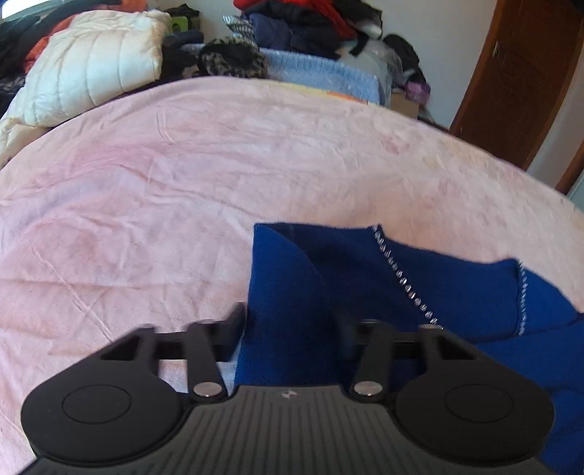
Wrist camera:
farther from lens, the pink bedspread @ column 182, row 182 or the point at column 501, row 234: the point at column 501, row 234
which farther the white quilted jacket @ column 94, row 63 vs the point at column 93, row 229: the white quilted jacket @ column 94, row 63
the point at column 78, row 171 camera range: 8.7 in
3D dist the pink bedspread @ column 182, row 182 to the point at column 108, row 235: 3.2 in
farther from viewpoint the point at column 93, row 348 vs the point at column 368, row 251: the point at column 368, row 251
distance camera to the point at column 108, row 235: 7.2 in
